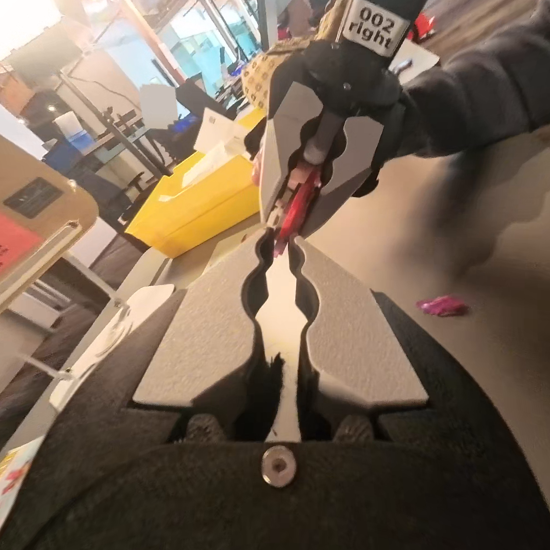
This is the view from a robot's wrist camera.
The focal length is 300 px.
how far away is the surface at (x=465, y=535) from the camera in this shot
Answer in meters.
Depth: 0.044 m.
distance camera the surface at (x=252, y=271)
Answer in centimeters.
That's 10.4 cm.
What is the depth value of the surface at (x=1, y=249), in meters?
It's 0.406 m away.
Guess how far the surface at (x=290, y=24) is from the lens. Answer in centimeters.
I'd say 188.6 cm.
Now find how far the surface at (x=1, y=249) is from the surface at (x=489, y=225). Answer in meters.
~0.562 m
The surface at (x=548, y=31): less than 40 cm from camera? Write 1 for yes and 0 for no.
1
